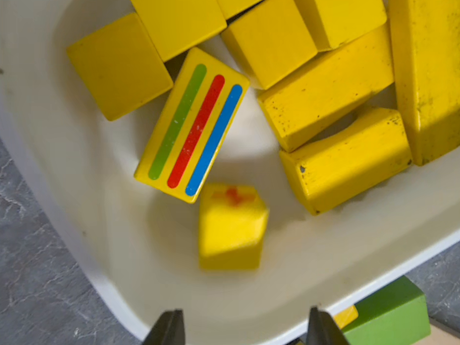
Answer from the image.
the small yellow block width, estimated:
3.1 cm.
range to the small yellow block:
14.8 cm.
